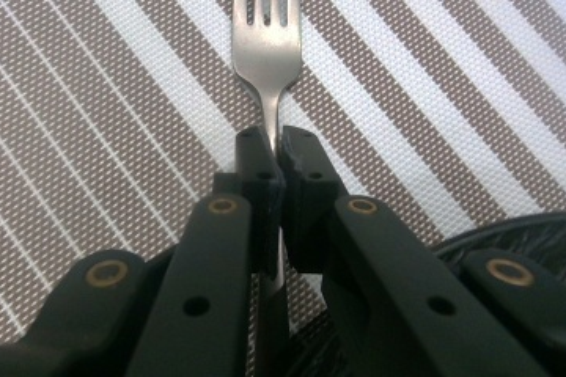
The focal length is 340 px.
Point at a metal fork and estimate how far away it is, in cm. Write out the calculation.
Position in the image: (268, 36)
Edges: (239, 76), (297, 76)
Size in pixels = 297 - 239 = 58 px
True size ≈ 1.8 cm
Depth = focal length * true size / size in pixels = 340 * 1.8 / 58 = 10.6 cm
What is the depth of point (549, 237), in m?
0.089
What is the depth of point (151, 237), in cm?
10.5
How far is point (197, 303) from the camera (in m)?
0.054
